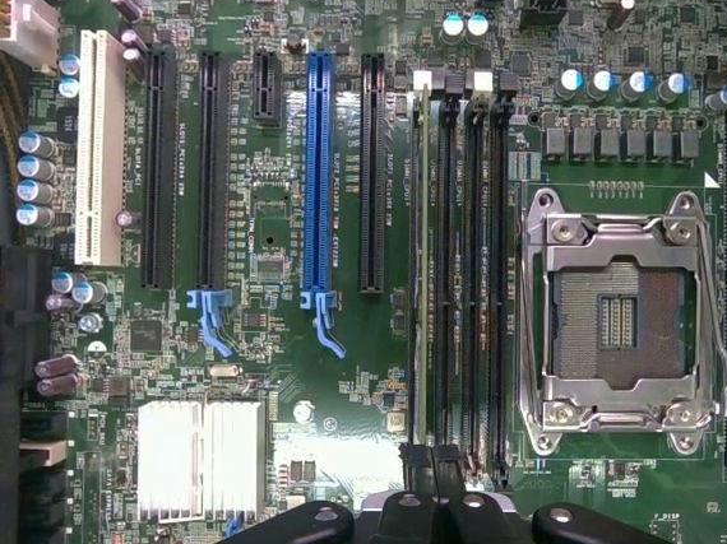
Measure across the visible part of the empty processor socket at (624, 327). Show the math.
Actual span ≈ 8.4 cm
Opposite edges: (624, 214), (624, 429)
Span in pixels = 429 − 214 = 215 px
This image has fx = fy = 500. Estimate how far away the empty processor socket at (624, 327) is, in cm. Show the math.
Depth = focal length × actual span ÷ span in pixels = 500 × 8.4 ÷ 215 = 19.5 cm
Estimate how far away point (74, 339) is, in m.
0.195
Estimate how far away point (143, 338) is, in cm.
19.5
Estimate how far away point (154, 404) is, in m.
0.189
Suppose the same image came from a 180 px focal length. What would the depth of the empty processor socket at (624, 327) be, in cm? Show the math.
Depth = focal length × actual span ÷ span in pixels = 180 × 8.4 ÷ 215 = 7.0 cm
